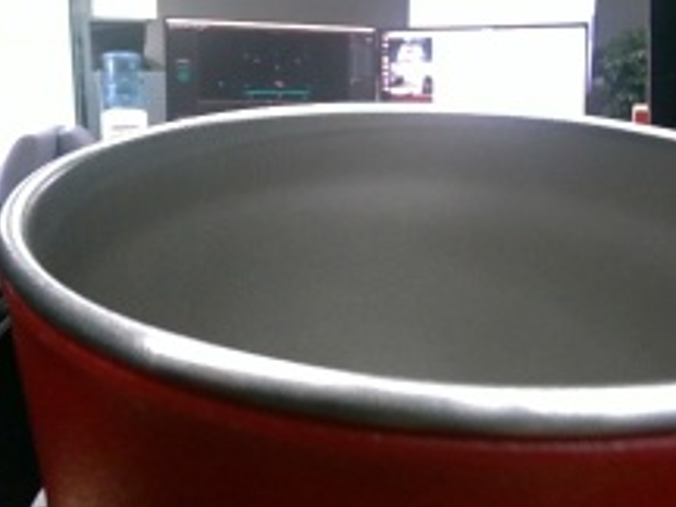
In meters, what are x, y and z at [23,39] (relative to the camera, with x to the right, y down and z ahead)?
(-2.110, -1.440, 4.458)

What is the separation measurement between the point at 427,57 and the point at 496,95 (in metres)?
0.235

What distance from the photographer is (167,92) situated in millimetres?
1798

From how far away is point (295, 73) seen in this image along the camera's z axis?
1898 millimetres

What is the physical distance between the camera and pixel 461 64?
197.7 cm

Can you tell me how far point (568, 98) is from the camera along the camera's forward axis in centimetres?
199.7

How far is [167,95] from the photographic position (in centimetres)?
179.9

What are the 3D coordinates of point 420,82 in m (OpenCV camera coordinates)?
(0.245, -0.505, 1.981)

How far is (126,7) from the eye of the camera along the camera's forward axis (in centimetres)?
463.1

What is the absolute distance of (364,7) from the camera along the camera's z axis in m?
4.885

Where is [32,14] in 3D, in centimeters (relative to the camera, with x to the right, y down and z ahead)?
(-204.5, -160.6, 444.4)

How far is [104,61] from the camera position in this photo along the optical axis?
454.4 cm

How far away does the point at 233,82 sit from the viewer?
1845 mm
